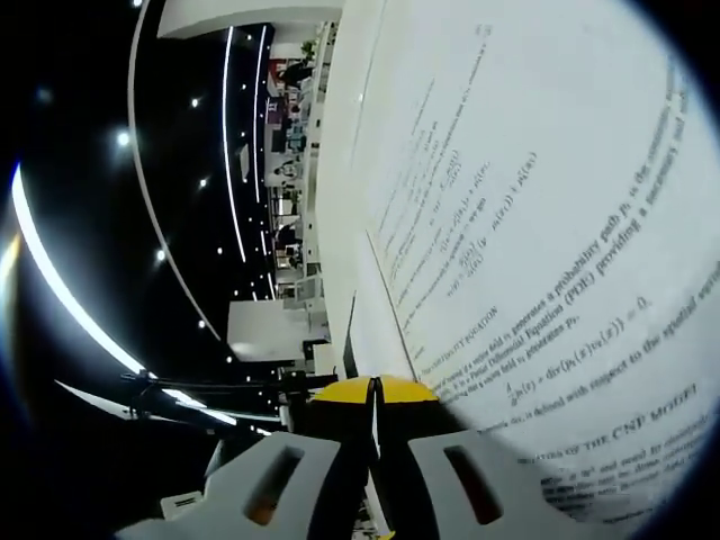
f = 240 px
| the printed page at (x=540, y=282) depth estimate | 43 mm |
| depth of the surface at (x=393, y=199) | 127 mm |
| depth reading for the surface at (x=343, y=407) | 81 mm |
| measured distance the surface at (x=241, y=349) to the printed page at (x=540, y=282) | 4864 mm |
| the surface at (x=431, y=217) depth estimate | 90 mm |
| depth separation the surface at (x=480, y=417) to the surface at (x=362, y=134) | 154 mm |
| depth at the surface at (x=345, y=81) | 299 mm |
